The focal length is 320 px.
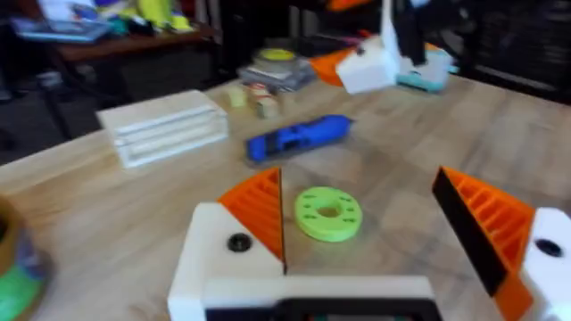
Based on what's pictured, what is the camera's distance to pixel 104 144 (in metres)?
0.570

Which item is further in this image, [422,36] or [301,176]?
[301,176]

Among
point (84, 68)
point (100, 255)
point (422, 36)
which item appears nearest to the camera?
point (422, 36)

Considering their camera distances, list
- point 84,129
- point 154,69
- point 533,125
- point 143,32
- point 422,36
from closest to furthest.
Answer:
point 422,36 < point 533,125 < point 143,32 < point 84,129 < point 154,69

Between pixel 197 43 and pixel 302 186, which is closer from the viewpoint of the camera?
pixel 302 186

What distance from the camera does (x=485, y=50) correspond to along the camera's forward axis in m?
1.593

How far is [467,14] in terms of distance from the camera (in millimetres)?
317

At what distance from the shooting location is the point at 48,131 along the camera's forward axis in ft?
7.405

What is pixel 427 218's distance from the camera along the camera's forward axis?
455 millimetres

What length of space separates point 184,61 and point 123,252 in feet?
10.849

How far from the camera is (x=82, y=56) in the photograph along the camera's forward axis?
1.257m

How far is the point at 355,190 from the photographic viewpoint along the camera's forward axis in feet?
1.628

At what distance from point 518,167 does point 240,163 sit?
0.478 m

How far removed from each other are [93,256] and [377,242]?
348mm

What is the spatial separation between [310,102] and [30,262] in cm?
57.0

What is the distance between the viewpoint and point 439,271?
38.6 cm

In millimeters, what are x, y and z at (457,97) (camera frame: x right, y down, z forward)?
(420, -159, 783)

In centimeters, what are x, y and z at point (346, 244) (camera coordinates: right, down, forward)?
(8.1, 10.3, 41.2)

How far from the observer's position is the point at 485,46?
62.51 inches

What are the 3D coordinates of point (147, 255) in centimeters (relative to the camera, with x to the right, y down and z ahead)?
(-16.2, 11.0, 38.8)

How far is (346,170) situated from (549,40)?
147.3 centimetres

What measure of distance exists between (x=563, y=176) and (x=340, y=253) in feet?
1.422

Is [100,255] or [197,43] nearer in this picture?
[100,255]
